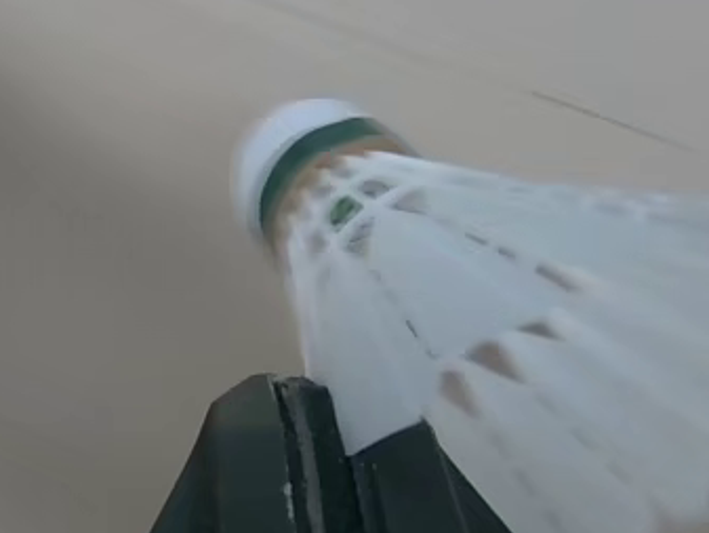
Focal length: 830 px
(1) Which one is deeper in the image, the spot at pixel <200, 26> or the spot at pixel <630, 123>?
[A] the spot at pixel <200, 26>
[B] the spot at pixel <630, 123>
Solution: [A] the spot at pixel <200, 26>
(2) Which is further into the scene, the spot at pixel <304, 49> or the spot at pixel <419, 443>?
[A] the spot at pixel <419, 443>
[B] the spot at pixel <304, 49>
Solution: [B] the spot at pixel <304, 49>
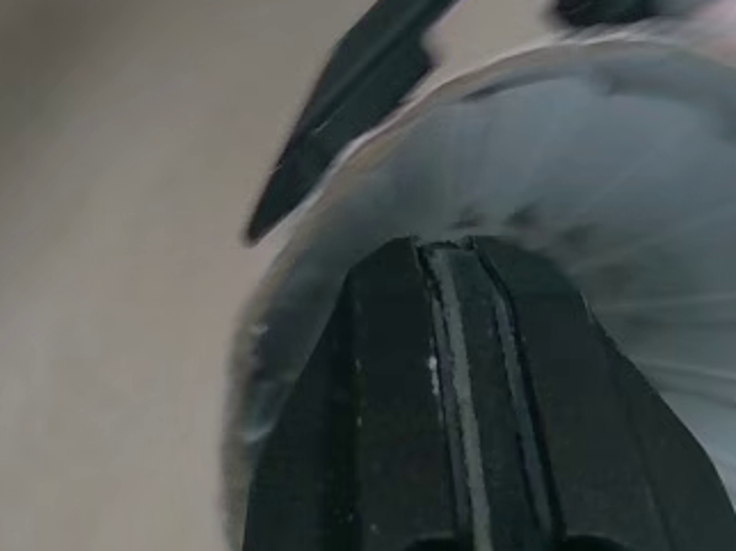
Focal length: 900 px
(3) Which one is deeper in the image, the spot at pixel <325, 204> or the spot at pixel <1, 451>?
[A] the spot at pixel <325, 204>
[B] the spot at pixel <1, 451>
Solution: [B] the spot at pixel <1, 451>
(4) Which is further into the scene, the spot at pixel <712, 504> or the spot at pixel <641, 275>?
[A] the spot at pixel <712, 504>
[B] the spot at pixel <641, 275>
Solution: [B] the spot at pixel <641, 275>
